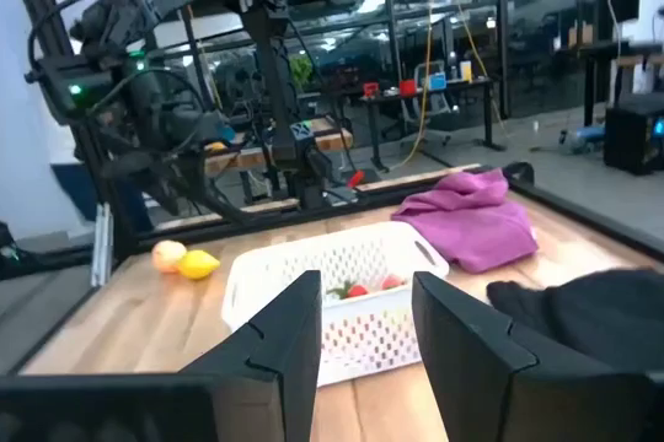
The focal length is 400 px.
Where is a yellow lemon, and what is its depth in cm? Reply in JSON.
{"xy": [197, 264], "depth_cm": 59.4}
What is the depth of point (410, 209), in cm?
70.4
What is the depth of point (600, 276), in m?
0.41
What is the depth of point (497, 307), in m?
0.40
